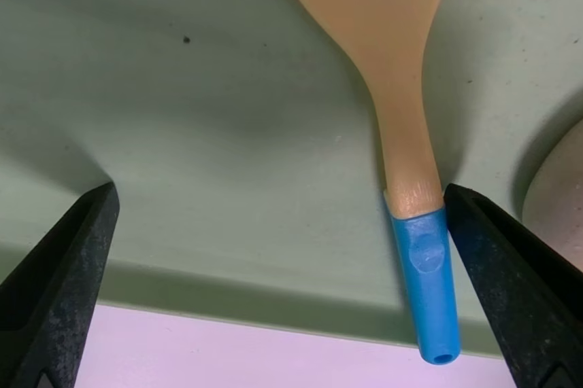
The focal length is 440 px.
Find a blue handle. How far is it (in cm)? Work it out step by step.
Location: (422, 231)
Edges: (407, 291), (453, 284)
Apparent size = √((453 − 407)² + (291 − 284)²) = 47 px
Actual size ≈ 1.4 cm
Distance from the camera = focal length × actual size ÷ apparent size = 440 × 1.4 ÷ 47 = 13.1 cm
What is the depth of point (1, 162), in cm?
11.2
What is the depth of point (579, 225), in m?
0.114
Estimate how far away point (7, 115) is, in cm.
10.3
